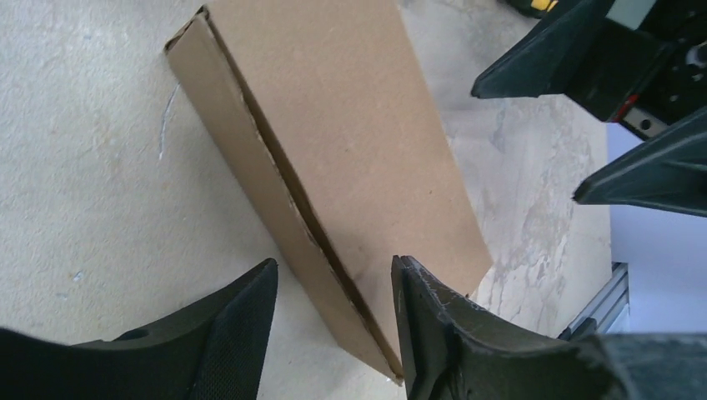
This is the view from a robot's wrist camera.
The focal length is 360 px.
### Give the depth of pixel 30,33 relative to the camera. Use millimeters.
About 122 mm from the camera.

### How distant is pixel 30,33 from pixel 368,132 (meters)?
That's roughly 0.124 m.

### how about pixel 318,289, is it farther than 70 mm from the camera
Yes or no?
Yes

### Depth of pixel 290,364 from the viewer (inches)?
Depth: 7.5 in.

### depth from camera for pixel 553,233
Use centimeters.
Its depth is about 42.4 cm.

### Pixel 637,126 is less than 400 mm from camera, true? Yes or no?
Yes

